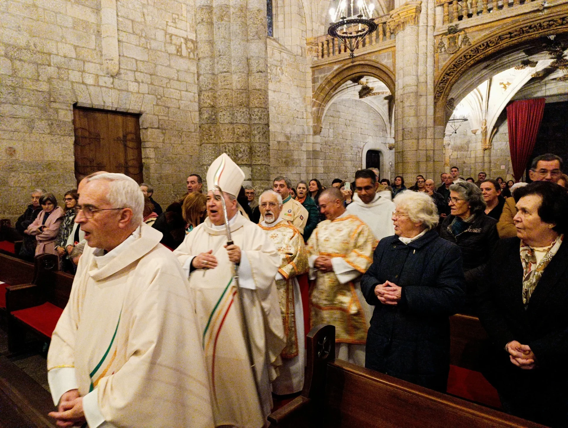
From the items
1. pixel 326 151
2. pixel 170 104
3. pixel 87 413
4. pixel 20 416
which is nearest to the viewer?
pixel 87 413

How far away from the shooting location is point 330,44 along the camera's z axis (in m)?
11.9

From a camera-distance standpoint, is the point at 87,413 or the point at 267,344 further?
the point at 267,344

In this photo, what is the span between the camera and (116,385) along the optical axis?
1.29 m

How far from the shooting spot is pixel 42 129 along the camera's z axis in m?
6.65

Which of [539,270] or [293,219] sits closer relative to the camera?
[539,270]

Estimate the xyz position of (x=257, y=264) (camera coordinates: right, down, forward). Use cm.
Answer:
(-16, 31, 228)

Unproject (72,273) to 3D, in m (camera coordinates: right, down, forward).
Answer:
(-2.68, 0.75, 4.71)

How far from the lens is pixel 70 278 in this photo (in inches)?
139

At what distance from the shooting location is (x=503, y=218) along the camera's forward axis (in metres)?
3.20

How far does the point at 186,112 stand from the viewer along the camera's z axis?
909cm

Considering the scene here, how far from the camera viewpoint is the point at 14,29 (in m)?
6.27

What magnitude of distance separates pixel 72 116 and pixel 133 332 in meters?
7.08

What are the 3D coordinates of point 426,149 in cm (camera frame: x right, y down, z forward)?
(358, -162, 938)

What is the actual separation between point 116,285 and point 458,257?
5.43ft

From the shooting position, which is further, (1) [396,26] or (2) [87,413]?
(1) [396,26]

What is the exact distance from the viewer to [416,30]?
9344mm

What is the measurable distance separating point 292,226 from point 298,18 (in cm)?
1079

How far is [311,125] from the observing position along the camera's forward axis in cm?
1238

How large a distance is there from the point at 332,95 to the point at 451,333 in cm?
1081

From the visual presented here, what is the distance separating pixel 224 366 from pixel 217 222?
2.95ft

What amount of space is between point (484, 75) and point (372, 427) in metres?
10.8

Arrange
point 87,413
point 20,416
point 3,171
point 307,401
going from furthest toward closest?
point 3,171 → point 20,416 → point 307,401 → point 87,413
